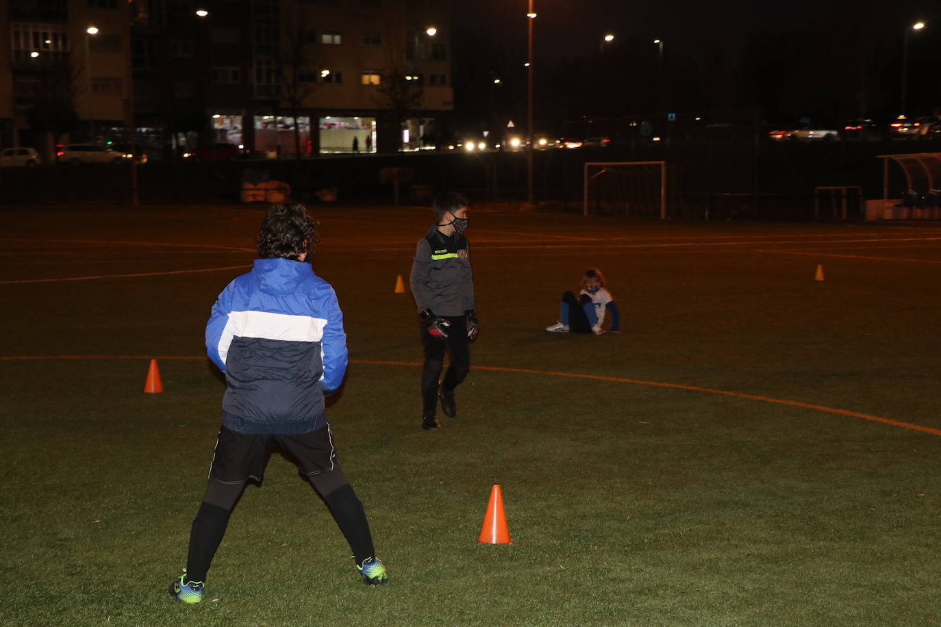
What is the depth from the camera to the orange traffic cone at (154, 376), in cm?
985.2
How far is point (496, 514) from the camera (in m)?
5.64
